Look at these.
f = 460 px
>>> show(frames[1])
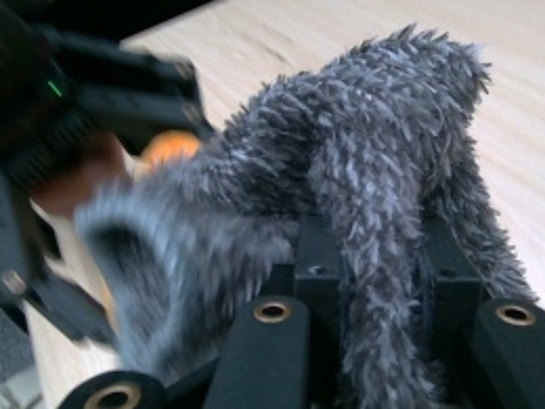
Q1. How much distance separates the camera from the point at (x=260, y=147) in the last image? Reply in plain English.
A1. Estimated at 3.7 inches.

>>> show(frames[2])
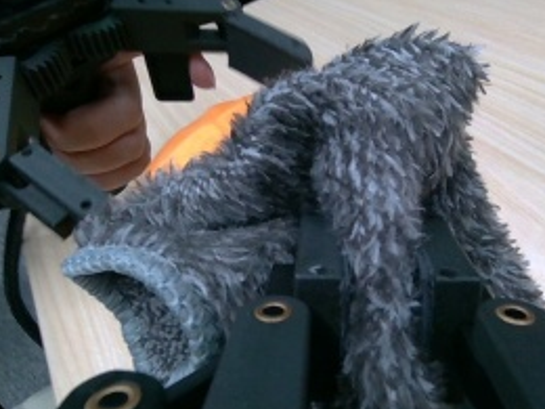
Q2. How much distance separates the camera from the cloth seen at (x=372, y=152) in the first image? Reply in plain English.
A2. Estimated at 3.4 inches.

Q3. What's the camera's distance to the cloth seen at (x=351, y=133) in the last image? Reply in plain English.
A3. Somewhere near 3.4 inches.

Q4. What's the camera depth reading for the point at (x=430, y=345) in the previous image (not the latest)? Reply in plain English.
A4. The camera is 3.0 inches from the point at (x=430, y=345) in the previous image (not the latest).

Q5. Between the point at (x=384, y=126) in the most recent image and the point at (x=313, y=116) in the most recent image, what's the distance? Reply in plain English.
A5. Approximately 0.6 inches.

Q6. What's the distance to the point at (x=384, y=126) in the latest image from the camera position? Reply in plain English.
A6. Somewhere near 3.3 inches.

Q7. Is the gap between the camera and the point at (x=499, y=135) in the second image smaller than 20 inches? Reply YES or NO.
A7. YES

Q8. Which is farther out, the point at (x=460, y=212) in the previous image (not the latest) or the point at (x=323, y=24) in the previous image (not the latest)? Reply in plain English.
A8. It would be the point at (x=323, y=24) in the previous image (not the latest).

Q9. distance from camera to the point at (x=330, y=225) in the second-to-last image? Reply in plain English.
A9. I'd say 3.5 inches.

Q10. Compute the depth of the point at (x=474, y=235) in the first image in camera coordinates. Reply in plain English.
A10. I'd say 3.9 inches.

